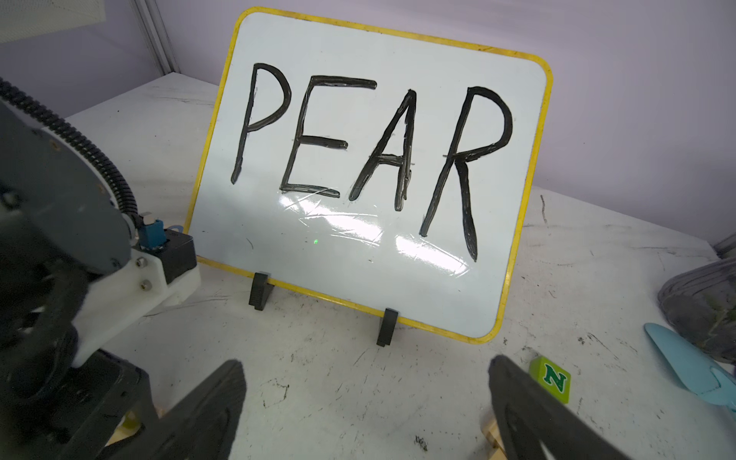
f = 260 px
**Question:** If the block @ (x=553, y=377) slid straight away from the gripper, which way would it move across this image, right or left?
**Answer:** Right.

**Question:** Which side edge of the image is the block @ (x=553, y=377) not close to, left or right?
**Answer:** Left.

